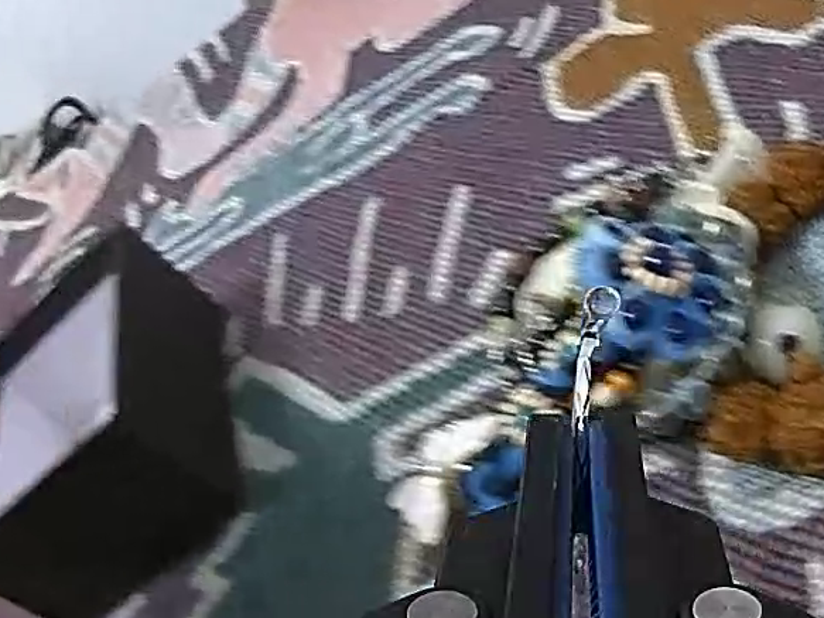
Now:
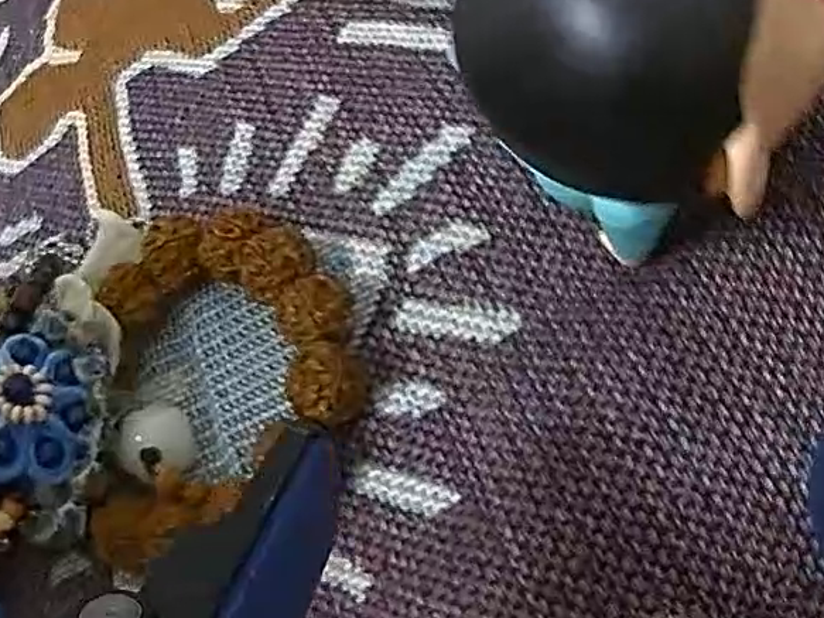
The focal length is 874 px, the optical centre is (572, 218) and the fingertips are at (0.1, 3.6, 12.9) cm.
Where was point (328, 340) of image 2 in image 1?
out of view
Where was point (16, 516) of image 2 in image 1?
[624, 392]
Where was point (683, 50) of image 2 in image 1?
out of view
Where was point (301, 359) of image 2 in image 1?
out of view
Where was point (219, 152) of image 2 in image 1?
out of view
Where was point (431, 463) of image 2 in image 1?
out of view
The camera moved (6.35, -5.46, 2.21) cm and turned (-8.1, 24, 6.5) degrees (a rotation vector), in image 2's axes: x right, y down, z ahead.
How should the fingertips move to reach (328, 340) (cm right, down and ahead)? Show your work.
In image 1: out of view, so can't triangulate
Depth by eye ~ 18.7 cm
Right of the camera ~ -5.4 cm
Down from the camera ~ 2.7 cm
From the fingertips = (right, down, depth) - fingertips = (-5.4, 2.7, 18.7) - (0.1, 3.6, 12.9) = (-5.5, -0.9, 5.8) cm
Would closing now pinch that exact spot? no
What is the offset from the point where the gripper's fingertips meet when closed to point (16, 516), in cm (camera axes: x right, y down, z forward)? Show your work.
In image 1: (624, 392)
Lens distortion: too large to triangulate
Depth by eye ~ 16.5 cm
Right of the camera ~ -13.0 cm
Down from the camera ~ 7.0 cm
From the fingertips = (right, down, depth) - fingertips = (-13.0, 7.0, 16.5) - (0.1, 3.6, 12.9) = (-13.1, 3.4, 3.6) cm
Would closing now pinch that exact spot? no
